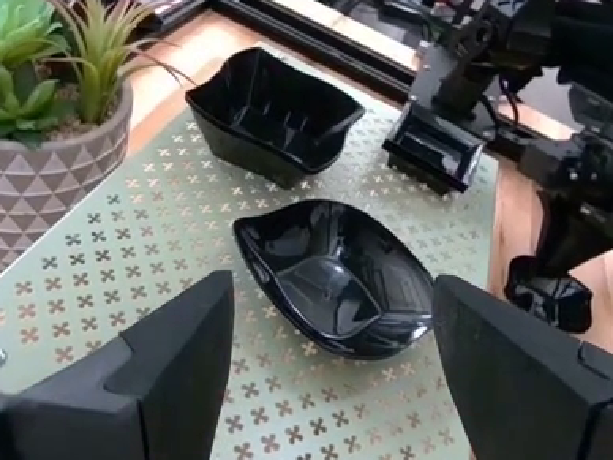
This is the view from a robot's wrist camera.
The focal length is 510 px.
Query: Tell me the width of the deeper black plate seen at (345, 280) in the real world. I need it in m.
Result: 0.090 m
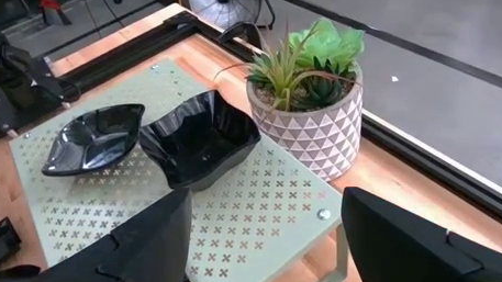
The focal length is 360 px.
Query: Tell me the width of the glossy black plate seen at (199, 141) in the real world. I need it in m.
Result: 0.082 m
